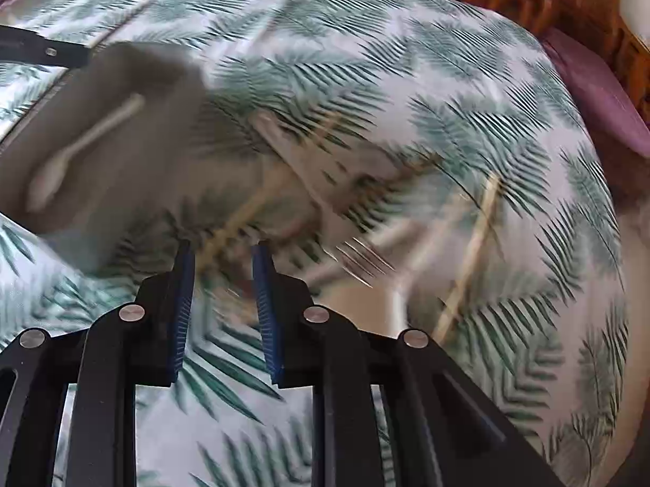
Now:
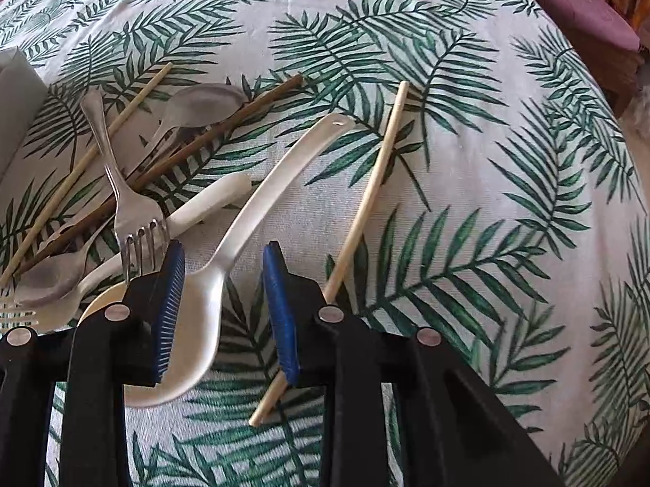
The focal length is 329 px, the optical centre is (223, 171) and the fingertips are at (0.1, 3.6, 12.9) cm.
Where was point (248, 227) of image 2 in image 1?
[416, 255]
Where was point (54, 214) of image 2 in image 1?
[247, 220]
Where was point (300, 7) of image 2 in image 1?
[427, 91]
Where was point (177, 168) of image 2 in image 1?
[358, 204]
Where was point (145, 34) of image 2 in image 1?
[303, 73]
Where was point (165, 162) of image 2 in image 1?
[351, 198]
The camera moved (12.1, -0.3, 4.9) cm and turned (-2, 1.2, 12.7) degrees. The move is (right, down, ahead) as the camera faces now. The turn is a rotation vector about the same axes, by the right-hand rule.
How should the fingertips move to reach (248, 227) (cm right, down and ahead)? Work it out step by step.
Match in image 1: (416, 255)
Lens distortion: too large to triangulate
Estimated depth ~ 13.9 cm
Right of the camera = (x - centre x) * depth / focal length = (248 - 223) * 13.9 / 329 = 1.1 cm
Down from the camera = (y - centre y) * depth / focal length = (227 - 171) * 13.9 / 329 = 2.4 cm
From the fingertips = (right, down, depth) - fingertips = (1.1, 2.4, 13.9) - (0.1, 3.6, 12.9) = (1.0, -1.2, 1.0) cm
Between the fingers? maybe
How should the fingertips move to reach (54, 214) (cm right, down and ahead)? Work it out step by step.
Match in image 1: (247, 220)
Lens distortion: too large to triangulate
Estimated depth ~ 18.0 cm
Right of the camera ~ -10.3 cm
Down from the camera ~ 2.7 cm
From the fingertips = (right, down, depth) - fingertips = (-10.3, 2.7, 18.0) - (0.1, 3.6, 12.9) = (-10.4, -0.9, 5.1) cm
Between the fingers? no
